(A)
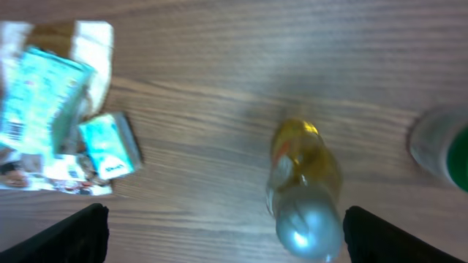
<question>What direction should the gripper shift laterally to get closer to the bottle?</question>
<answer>Right.</answer>
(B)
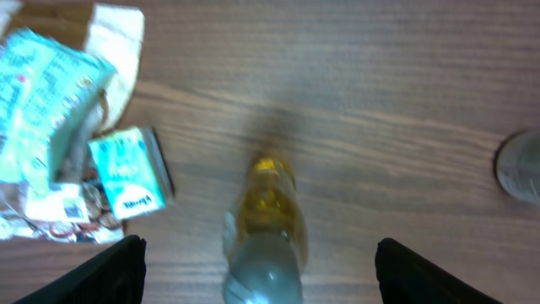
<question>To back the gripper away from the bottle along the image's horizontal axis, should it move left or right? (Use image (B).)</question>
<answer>Left.</answer>
